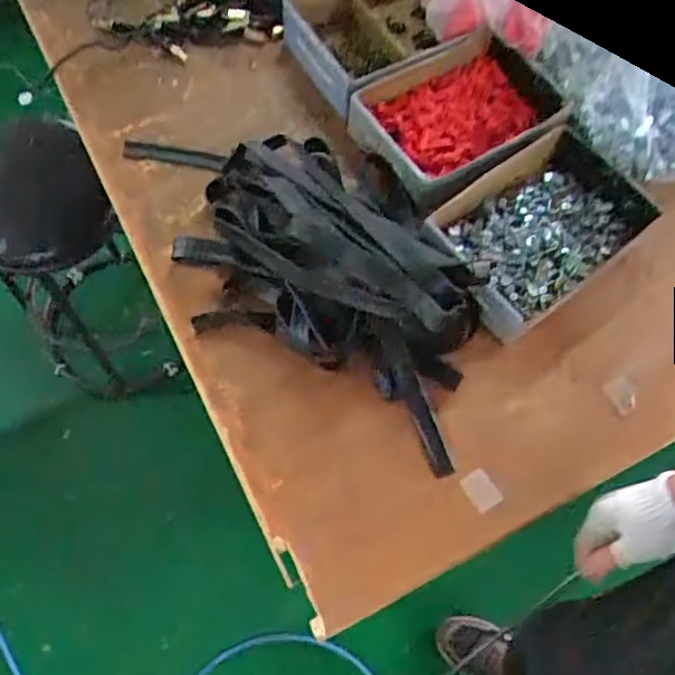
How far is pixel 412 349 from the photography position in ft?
2.407

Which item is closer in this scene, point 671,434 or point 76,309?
point 671,434

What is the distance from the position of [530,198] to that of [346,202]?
22.1cm

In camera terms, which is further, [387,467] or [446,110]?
[446,110]

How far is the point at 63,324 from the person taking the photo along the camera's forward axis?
56.78 inches

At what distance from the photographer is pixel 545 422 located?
727 millimetres

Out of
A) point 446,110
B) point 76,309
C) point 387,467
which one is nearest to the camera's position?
point 387,467

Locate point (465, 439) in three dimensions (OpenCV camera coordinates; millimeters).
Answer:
(137, 110, 722)

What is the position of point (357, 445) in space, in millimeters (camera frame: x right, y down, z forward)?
(21, 115, 719)

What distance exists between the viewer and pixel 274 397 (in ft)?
2.383

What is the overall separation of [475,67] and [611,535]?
0.563m

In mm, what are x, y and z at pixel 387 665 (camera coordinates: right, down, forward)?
(100, 657, 1346)

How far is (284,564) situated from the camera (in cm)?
68.5

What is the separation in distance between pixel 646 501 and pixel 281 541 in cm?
37.4

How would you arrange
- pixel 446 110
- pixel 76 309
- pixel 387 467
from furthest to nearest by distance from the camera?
pixel 76 309 → pixel 446 110 → pixel 387 467

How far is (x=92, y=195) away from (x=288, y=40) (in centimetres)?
56.9

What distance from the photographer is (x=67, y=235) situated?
1.366m

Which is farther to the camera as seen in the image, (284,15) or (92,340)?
(92,340)

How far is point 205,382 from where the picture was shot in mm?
757

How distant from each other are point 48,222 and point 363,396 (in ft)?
2.830

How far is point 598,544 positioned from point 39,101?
1478mm

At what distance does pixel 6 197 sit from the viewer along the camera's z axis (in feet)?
4.050

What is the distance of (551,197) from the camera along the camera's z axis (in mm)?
804
